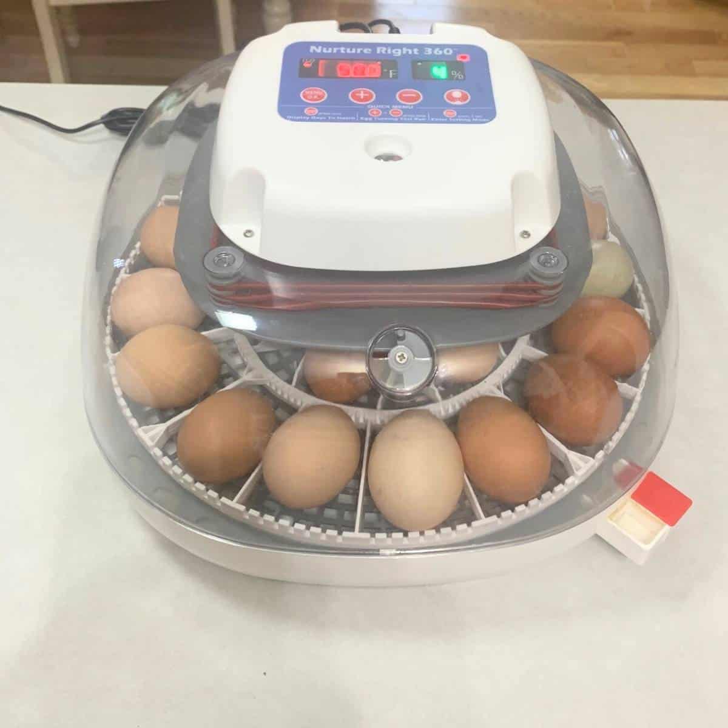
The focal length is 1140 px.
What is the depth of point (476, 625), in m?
0.58
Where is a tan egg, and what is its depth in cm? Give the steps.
Location: (415, 471)
Opposite edges: (414, 410), (417, 529)
Span in pixels = √((417 − 414)² + (529 − 410)²) = 119 px
True span ≈ 5.7 cm
Depth = focal length × true span ÷ span in pixels = 1140 × 5.7 ÷ 119 = 54.6 cm
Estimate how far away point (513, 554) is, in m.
0.56
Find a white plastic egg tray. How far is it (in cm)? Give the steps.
Location: (367, 415)
Opposite edges: (131, 426), (600, 458)
Span in pixels = √((600 − 131)² + (458 − 426)²) = 470 px
True span ≈ 23.6 cm
Depth = focal length × true span ÷ span in pixels = 1140 × 23.6 ÷ 470 = 57.2 cm
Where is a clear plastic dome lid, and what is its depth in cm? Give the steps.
Location: (376, 355)
Opposite edges: (84, 346), (673, 360)
Span in pixels = √((673 − 84)² + (360 − 346)²) = 589 px
True span ≈ 29.6 cm
Depth = focal length × true span ÷ span in pixels = 1140 × 29.6 ÷ 589 = 57.3 cm
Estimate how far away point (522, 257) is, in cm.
55.3
